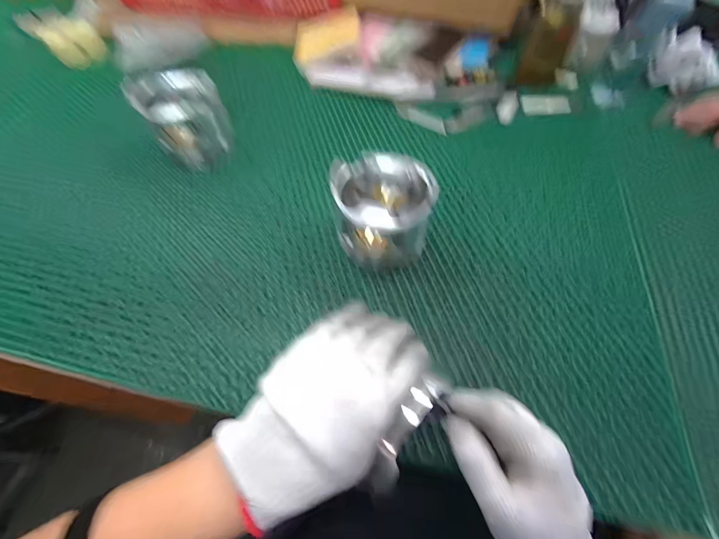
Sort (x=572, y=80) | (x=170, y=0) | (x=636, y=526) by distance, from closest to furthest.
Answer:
(x=636, y=526)
(x=572, y=80)
(x=170, y=0)

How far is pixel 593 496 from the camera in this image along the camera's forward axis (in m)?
0.274

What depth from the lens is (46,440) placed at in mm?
1020

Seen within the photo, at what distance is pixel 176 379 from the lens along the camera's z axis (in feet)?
1.086

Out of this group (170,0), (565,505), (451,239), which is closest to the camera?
(565,505)

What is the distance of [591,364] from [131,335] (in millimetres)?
509

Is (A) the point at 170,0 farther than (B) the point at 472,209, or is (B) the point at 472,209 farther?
(A) the point at 170,0

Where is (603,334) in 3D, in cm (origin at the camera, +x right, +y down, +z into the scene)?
(27.2, 7.3, 34.6)

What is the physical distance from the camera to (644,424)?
0.298 metres

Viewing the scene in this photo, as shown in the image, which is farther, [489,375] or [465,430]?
[489,375]

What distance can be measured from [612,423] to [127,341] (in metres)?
0.518

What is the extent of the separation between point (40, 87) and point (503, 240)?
3.079ft

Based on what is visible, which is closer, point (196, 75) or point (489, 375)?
point (489, 375)

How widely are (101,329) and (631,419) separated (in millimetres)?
571

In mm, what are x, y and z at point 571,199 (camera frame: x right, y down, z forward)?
(310, -103, 454)

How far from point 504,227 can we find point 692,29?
2.188ft

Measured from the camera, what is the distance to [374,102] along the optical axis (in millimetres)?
570

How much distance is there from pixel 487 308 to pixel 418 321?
85 mm

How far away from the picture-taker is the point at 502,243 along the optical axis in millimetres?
412

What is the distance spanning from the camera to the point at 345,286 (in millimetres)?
384

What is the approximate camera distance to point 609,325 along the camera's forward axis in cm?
35.1

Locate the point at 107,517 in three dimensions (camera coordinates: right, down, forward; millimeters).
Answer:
(-147, 145, 181)

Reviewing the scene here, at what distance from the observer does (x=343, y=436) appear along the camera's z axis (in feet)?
0.588
